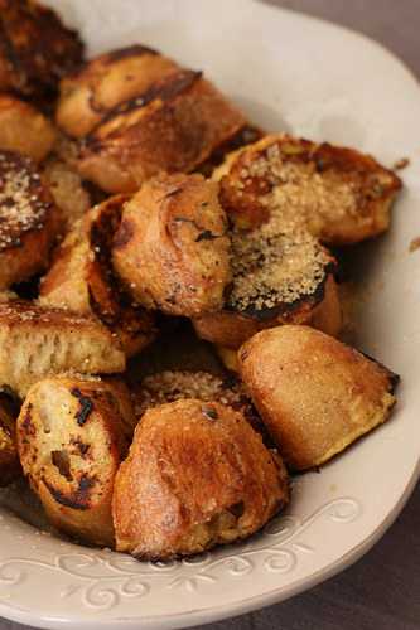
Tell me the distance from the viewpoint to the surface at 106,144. Roughly 50.2 centimeters.
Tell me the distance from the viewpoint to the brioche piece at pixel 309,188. Roughly 48.4 centimeters.
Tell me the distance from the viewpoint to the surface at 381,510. Roughly 39.2 centimeters.
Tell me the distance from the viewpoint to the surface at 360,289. Roughly 49.2 centimeters.
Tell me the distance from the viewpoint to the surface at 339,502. Roughly 40.1 centimeters.
